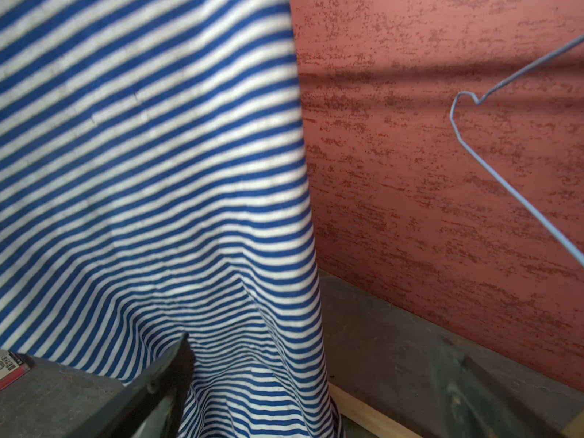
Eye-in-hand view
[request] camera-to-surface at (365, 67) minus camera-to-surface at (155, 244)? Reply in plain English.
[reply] It's 31.6 centimeters deeper.
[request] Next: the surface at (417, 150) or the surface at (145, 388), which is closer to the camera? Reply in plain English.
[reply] Should be the surface at (145, 388).
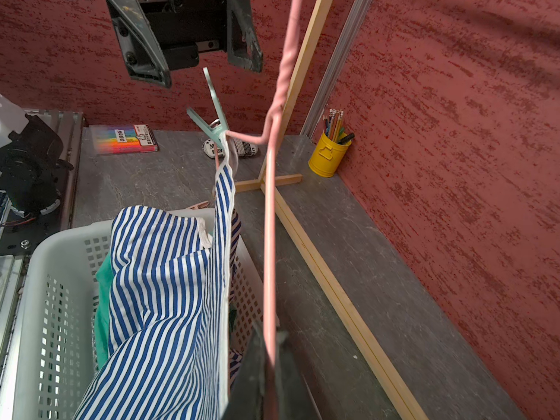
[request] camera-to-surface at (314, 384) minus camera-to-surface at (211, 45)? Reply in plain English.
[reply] It's 14.8 centimeters deeper.
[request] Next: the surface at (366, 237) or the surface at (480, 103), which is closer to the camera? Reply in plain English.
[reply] Should be the surface at (480, 103).
